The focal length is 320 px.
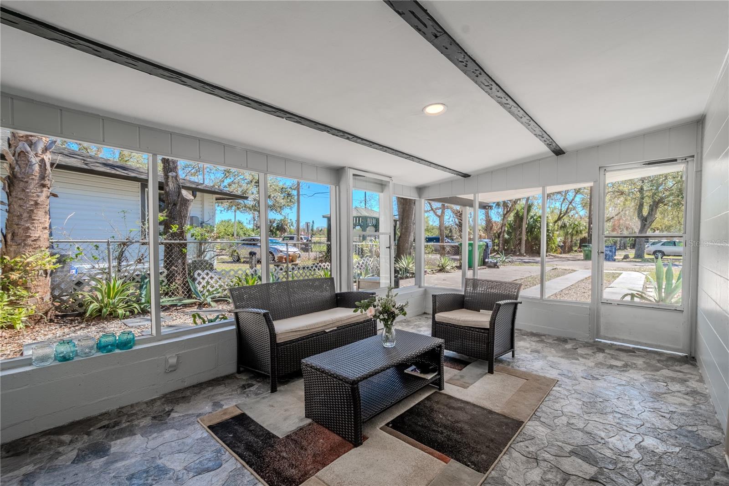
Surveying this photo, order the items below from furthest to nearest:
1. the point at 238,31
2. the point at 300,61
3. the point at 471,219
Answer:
the point at 471,219 > the point at 300,61 > the point at 238,31

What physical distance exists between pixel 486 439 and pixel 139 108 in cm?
351

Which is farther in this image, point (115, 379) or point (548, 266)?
point (548, 266)

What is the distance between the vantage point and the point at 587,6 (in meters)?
1.66

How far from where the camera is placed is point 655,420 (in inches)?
93.0

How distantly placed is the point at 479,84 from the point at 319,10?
4.52ft

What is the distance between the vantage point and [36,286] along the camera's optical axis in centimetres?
349

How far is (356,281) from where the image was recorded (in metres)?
4.98

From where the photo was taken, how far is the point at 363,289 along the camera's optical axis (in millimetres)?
5234

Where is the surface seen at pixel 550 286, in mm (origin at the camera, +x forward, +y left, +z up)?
(4703, -2770, -649)

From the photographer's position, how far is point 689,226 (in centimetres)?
371

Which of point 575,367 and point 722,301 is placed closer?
point 722,301

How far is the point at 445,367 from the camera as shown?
11.2 ft

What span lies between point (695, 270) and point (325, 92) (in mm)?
4561

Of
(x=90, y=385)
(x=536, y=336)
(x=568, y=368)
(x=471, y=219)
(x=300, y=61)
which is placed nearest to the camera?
(x=300, y=61)

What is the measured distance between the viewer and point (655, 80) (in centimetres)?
254

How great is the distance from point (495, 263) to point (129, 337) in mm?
5105

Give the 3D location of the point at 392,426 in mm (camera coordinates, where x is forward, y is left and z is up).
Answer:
(2281, -199, -1330)

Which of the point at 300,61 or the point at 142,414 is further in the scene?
the point at 142,414

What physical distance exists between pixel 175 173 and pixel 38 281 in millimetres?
2456

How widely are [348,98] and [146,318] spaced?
3910 millimetres

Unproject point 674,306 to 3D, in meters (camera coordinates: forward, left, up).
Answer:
(3.82, -3.76, -0.77)

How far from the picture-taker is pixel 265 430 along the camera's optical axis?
224cm
